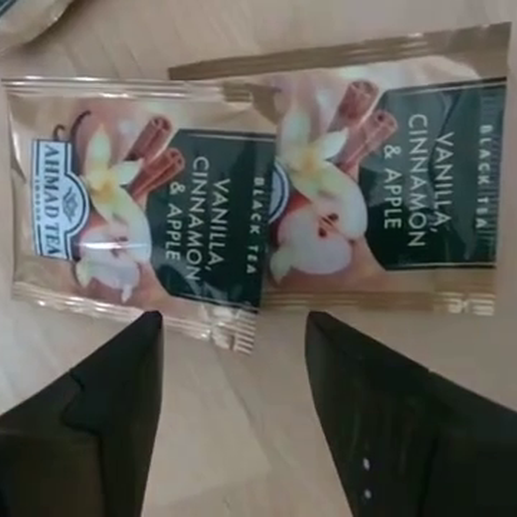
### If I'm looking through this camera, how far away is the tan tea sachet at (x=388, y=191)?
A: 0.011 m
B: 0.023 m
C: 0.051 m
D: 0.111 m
D

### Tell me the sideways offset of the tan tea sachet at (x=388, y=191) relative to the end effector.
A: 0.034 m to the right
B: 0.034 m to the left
A

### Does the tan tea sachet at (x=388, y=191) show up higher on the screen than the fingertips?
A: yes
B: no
A

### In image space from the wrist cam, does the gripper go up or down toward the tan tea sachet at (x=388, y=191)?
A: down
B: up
B

